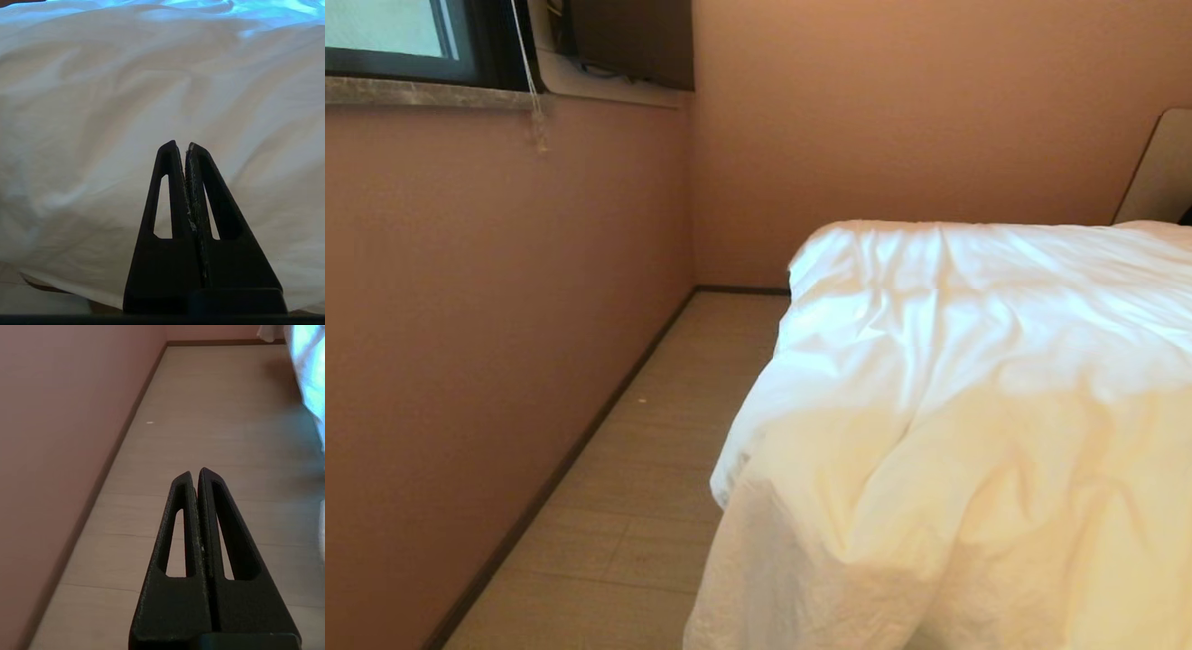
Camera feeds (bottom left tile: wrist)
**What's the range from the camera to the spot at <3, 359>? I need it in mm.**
It's about 677mm away.

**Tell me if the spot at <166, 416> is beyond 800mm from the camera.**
Yes.

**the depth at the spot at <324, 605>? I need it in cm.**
About 80.3cm.

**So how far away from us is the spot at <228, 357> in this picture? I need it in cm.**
I'd estimate 209.7cm.

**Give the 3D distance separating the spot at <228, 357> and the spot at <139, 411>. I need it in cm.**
Looks like 86.8cm.

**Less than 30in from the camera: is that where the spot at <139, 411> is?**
No.

